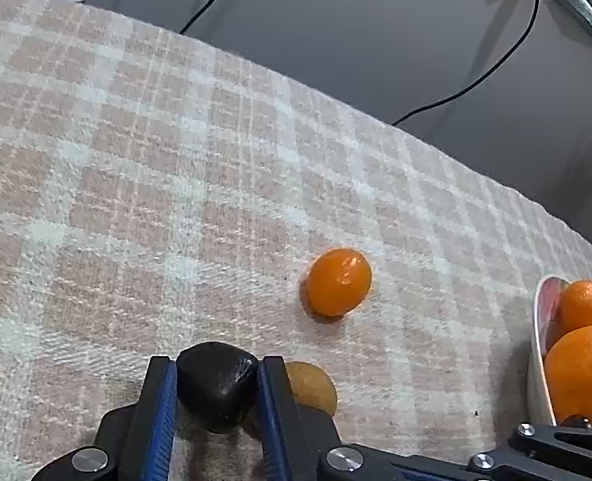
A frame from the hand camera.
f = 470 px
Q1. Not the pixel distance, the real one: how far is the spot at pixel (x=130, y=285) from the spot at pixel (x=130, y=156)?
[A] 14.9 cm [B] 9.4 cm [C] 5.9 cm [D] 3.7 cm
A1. C

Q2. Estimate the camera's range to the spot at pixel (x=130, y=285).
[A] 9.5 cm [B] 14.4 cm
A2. B

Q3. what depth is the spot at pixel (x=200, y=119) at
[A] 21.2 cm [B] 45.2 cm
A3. A

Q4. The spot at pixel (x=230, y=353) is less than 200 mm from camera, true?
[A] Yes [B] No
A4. A

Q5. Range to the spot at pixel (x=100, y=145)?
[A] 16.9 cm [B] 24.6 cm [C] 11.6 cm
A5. A

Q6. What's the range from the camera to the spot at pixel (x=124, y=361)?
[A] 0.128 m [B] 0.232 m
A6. A

